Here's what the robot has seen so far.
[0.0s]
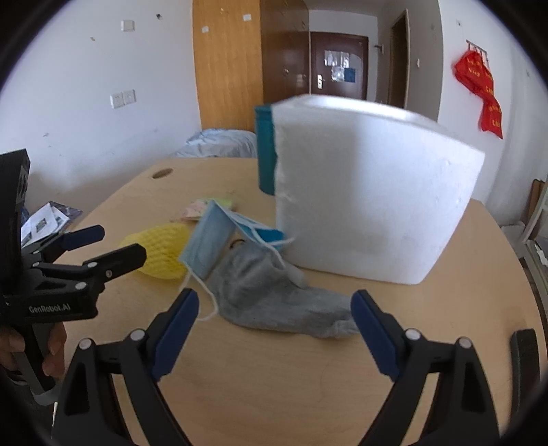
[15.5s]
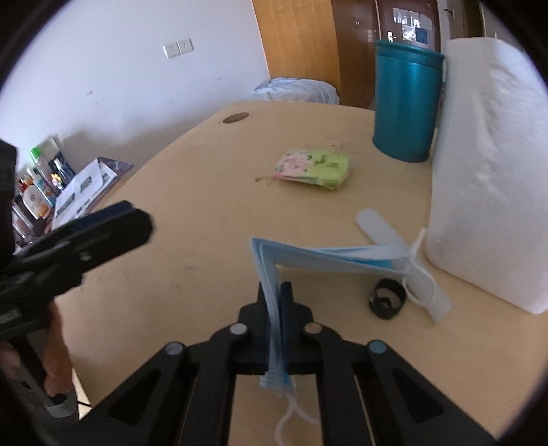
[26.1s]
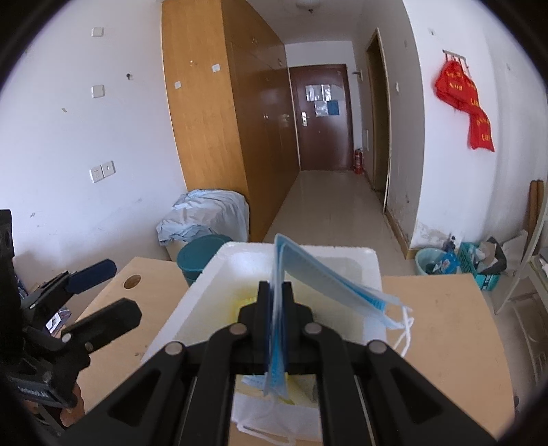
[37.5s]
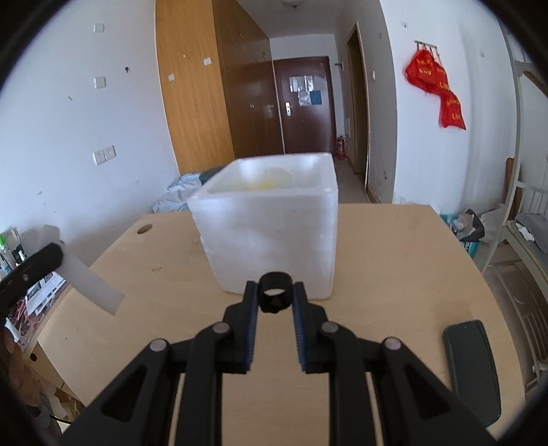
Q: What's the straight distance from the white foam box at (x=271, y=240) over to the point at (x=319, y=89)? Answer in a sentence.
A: The distance separating the white foam box at (x=271, y=240) and the point at (x=319, y=89) is roughly 153.0 in.
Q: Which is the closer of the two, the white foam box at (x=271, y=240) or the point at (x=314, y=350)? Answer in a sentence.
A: Comparing how far the white foam box at (x=271, y=240) and the point at (x=314, y=350) are from the camera, the nearer is the point at (x=314, y=350).
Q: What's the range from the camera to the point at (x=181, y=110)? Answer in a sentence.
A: Along the camera's viewing axis, the point at (x=181, y=110) is 55.4 in out.
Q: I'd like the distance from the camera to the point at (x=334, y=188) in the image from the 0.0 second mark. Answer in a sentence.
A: The distance between the camera and the point at (x=334, y=188) in the image from the 0.0 second mark comes out to 6.0 in.
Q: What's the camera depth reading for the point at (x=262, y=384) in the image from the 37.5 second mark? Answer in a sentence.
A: Measured from the camera, the point at (x=262, y=384) in the image from the 37.5 second mark is 7.4 in away.
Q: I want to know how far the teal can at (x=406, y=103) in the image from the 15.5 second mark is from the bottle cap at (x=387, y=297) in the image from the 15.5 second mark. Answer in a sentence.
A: Between the teal can at (x=406, y=103) in the image from the 15.5 second mark and the bottle cap at (x=387, y=297) in the image from the 15.5 second mark, the distance is 7.7 in.
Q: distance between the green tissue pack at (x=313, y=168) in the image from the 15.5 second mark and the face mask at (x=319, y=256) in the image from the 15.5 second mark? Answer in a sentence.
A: The 3D distance between the green tissue pack at (x=313, y=168) in the image from the 15.5 second mark and the face mask at (x=319, y=256) in the image from the 15.5 second mark comes to 4.5 in.
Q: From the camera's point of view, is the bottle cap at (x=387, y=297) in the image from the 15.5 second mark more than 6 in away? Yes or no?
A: No.
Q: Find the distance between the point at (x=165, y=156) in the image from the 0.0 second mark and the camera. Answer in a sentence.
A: The scene depth at the point at (x=165, y=156) in the image from the 0.0 second mark is 49.8 in.
